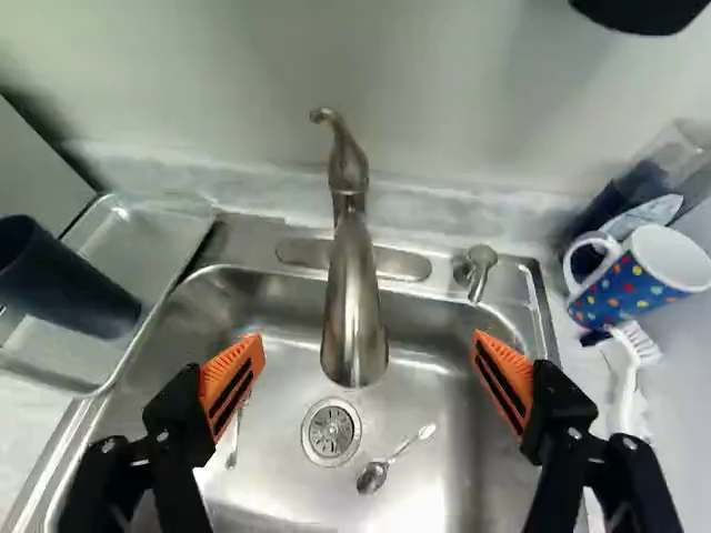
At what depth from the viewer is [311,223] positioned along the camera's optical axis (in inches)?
19.25

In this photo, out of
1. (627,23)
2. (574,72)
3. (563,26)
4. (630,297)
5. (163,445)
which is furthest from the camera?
(630,297)

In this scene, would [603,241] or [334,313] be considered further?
[603,241]

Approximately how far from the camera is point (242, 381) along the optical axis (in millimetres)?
155

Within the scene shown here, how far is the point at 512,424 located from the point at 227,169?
496mm

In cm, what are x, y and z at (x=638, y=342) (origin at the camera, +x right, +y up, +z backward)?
(34.6, -8.3, -32.9)

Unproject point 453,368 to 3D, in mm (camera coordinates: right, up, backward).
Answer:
(178, -183, -535)

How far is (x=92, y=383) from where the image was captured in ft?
1.11

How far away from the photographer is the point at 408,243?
0.47m

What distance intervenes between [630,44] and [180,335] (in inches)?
27.01

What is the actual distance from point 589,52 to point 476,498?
0.58 m

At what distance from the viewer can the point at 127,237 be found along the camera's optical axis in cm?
47.5

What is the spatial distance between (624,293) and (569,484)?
32.8cm

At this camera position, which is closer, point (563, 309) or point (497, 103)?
point (497, 103)

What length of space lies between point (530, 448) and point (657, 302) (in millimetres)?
311

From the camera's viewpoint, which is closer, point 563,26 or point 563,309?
point 563,26

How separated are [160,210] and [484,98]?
562 mm

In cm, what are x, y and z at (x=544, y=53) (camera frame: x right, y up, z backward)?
(18.5, 23.0, -26.6)

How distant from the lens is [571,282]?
379 mm

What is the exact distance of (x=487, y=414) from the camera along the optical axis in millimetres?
418

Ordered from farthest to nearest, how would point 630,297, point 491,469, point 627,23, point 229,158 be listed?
1. point 229,158
2. point 491,469
3. point 630,297
4. point 627,23

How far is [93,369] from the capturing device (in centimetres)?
35.0

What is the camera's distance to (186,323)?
451 millimetres
